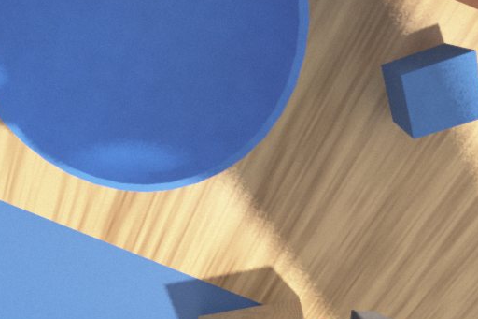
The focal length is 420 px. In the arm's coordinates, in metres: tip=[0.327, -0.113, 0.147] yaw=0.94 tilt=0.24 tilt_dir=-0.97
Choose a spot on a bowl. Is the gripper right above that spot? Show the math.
Bowl: at (134, 59)
Going straight down, the gripper lands at: (196, 188)
Offset right in the picture ≈ -0.026 m
Offset up in the picture ≈ 0.056 m
Picture right, in the arm's axes = (cos(yaw), sin(yaw)) = (cos(0.94), sin(0.94)) = (0.590, 0.808)
Picture up, in the arm's axes = (-sin(yaw), cos(yaw)) = (-0.808, 0.590)
Move = offset right × picture right + offset up × picture up = -0.026 × (0.590, 0.808) + 0.056 × (-0.808, 0.590) = (-0.061, 0.012) m
Target = tip + move = (0.327, -0.113) + (-0.061, 0.012) = (0.266, -0.101) m
Length of the move = √((-0.061)² + 0.012²) = 0.062 m
Lined up (within 0.02 m)? 0.062 ≥ 0.02, so no
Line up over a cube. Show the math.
Cube: at (434, 90)
Going straight down, the gripper lands at: (196, 188)
Offset right in the picture ≈ 0.083 m
Offset up in the picture ≈ 0.054 m
Picture right, in the arm's axes = (cos(yaw), sin(yaw)) = (cos(0.94), sin(0.94)) = (0.590, 0.808)
Picture up, in the arm's axes = (-sin(yaw), cos(yaw)) = (-0.808, 0.590)
Move = offset right × picture right + offset up × picture up = 0.083 × (0.590, 0.808) + 0.054 × (-0.808, 0.590) = (0.005, 0.099) m
Target = tip + move = (0.327, -0.113) + (0.005, 0.099) = (0.332, -0.014) m
Length of the move = √(0.005² + 0.099²) = 0.099 m
Lined up before the move (within 0.02 m)? 0.099 ≥ 0.02, so no
